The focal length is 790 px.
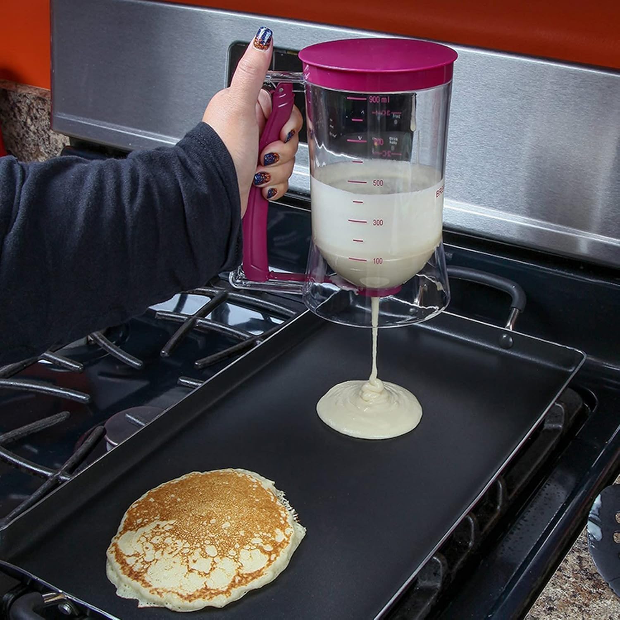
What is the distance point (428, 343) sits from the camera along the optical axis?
93 cm

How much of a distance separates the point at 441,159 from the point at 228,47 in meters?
0.39

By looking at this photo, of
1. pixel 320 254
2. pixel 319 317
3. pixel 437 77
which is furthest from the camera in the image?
pixel 319 317

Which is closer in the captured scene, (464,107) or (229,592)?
(229,592)

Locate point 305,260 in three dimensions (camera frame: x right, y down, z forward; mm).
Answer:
(-6, -66, 1041)

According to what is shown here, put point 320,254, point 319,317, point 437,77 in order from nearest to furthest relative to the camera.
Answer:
point 437,77 → point 320,254 → point 319,317

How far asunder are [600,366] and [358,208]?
1.23ft

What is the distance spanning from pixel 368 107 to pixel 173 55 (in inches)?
18.7

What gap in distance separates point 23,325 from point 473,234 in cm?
50

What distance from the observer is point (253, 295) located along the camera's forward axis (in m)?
1.04

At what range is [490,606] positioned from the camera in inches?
23.1

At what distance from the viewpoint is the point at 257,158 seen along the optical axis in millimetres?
757

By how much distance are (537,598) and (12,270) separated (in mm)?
467

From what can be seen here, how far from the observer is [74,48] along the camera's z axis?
1128 millimetres

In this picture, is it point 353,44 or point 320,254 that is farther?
point 320,254

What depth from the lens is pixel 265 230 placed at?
0.81 meters

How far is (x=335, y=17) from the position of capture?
964 mm

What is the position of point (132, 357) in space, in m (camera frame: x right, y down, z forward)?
(-0.20, 0.05, 0.91)

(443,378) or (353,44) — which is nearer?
(353,44)

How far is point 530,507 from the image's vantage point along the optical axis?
69cm

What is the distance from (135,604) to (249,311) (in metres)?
0.46

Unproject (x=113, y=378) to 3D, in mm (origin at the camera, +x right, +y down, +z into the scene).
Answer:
(-220, 77, 890)

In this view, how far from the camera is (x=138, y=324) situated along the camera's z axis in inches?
39.0
